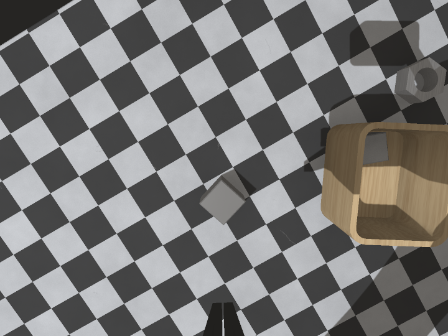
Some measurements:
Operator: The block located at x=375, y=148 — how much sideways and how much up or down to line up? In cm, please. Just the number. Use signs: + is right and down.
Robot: 15.5, -6.6
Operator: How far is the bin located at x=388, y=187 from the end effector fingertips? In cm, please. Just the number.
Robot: 27.3
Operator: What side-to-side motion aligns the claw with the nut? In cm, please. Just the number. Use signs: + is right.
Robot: 22.0
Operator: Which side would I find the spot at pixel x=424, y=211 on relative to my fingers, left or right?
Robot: right
